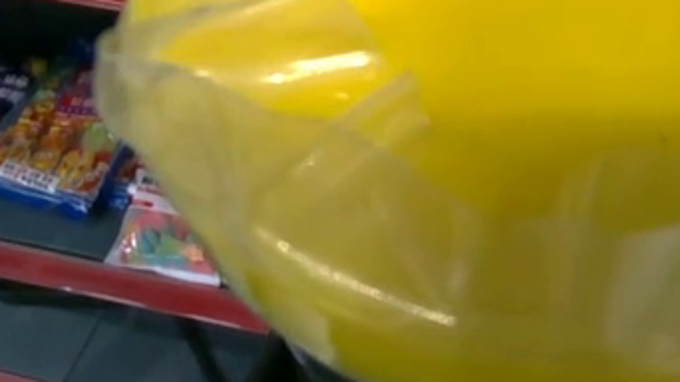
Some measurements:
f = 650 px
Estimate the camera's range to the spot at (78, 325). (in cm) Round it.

Maybe 115 cm.

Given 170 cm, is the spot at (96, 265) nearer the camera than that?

Yep

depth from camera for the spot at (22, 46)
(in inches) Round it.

37 in from the camera.

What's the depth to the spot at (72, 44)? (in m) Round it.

Estimated at 0.91 m.

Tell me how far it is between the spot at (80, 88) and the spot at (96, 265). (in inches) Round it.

My estimate is 9 in.

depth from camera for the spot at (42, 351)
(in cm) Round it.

Maybe 114 cm.

